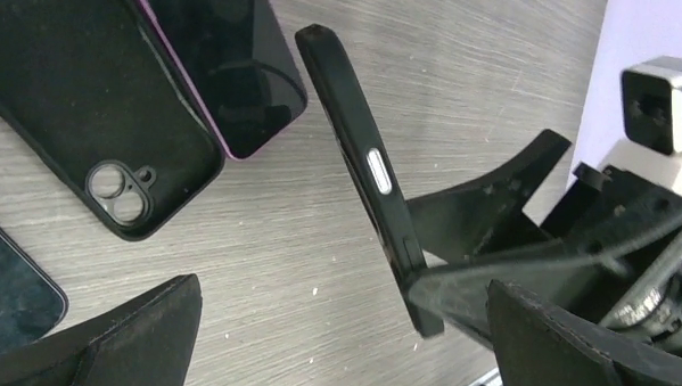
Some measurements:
For this photo, is the empty black case @ (51, 76) or the table @ (268, 293) closer to the camera? Format: JSON
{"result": "empty black case"}

I'd like the distance from the camera to pixel (383, 282). I need it in centimetres. Format: JSON
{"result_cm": 44.7}

Let me know the depth of the purple-edged phone @ (222, 42). I need it in centimetres. Format: JSON
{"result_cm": 27.5}

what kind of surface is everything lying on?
a greyish wood-grain tabletop

nearer the camera? pixel (98, 227) or pixel (333, 223)
Format: JSON
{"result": "pixel (98, 227)"}

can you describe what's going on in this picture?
a black robotic gripper on the right is holding a slim black item with a slot in its side above a grey wood-look table. on the left there's a black phone case with camera cutouts next to a dark phone with a purple edge, and part of another dark, phone-like device shows at the lower left. black gripper fingers also poke in along the bottom of the view.

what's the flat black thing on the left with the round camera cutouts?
a phone case

